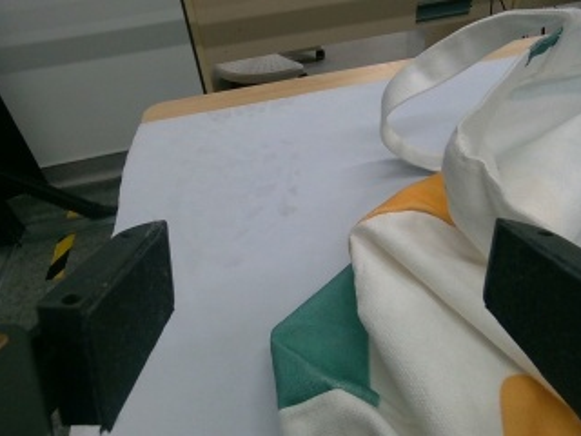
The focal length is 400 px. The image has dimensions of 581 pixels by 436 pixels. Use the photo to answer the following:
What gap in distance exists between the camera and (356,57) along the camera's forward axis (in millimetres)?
2080

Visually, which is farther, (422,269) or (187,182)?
(187,182)

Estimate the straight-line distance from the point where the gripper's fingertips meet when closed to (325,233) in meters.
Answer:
0.138

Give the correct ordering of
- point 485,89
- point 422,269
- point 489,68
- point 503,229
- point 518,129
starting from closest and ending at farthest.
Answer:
point 503,229 → point 422,269 → point 518,129 → point 485,89 → point 489,68

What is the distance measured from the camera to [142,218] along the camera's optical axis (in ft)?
0.918

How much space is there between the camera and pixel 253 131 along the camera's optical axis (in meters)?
0.361

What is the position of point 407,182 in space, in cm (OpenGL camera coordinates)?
(8.4, 2.5, -28.2)

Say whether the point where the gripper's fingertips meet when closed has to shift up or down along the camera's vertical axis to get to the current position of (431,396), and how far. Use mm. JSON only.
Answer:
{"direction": "down", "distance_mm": 56}

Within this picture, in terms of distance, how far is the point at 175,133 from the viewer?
1.225 feet

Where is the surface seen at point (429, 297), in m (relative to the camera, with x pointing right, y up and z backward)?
(0.060, -0.034, -0.170)

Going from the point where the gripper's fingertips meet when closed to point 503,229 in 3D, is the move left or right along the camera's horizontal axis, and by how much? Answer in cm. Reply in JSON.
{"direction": "right", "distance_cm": 4.2}

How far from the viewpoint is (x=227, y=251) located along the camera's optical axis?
24.7 cm

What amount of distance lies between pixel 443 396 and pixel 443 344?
0.84 inches

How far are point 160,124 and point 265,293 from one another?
0.808 ft

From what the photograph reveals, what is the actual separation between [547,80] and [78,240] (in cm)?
127.5

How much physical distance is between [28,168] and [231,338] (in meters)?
1.291

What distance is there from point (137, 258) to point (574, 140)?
0.227m

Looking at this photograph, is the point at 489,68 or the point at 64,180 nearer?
the point at 489,68

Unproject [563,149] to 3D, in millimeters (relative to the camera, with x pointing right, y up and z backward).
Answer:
(143, 36, -206)

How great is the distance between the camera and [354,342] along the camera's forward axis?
0.597 feet

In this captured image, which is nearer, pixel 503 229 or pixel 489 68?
pixel 503 229

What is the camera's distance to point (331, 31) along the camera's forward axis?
1.350 metres

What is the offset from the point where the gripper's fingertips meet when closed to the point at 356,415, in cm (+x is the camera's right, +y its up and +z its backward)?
(1.6, -6.7, -3.5)

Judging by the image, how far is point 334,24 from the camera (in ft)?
4.389

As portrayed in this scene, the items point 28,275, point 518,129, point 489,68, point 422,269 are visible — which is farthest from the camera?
point 28,275

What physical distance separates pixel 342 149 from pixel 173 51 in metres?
1.152

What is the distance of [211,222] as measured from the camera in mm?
269
